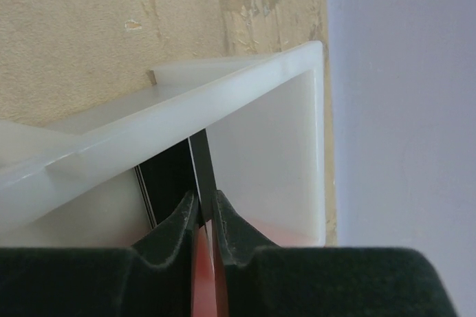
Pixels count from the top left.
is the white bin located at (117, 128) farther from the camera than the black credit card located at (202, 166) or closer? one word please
Closer.
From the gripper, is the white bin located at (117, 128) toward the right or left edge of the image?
Left.
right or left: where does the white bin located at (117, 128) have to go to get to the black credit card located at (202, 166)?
Right.
